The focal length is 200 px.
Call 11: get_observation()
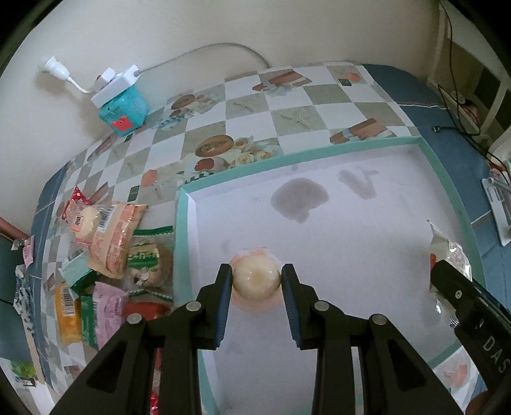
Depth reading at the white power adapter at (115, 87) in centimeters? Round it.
23
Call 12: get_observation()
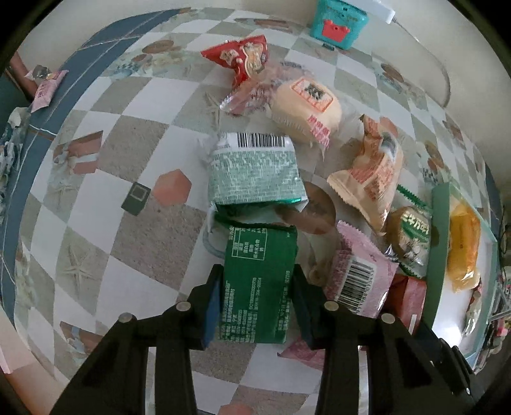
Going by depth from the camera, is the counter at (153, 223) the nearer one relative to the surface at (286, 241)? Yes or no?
no
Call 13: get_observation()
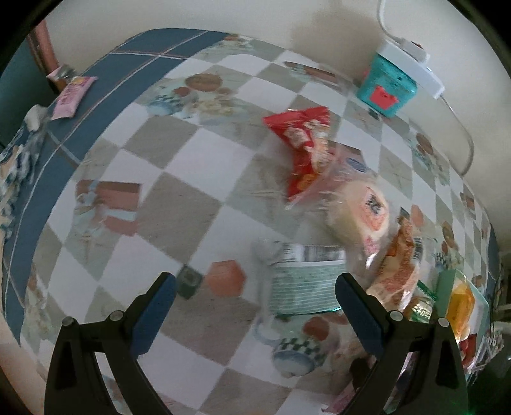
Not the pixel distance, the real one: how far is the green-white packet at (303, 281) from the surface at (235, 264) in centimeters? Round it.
6
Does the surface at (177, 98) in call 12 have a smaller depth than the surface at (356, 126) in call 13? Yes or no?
yes
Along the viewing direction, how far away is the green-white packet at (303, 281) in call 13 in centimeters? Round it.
13
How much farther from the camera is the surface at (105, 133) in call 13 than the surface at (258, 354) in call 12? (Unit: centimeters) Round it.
5
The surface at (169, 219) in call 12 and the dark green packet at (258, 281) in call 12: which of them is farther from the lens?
surface at (169, 219) in call 12
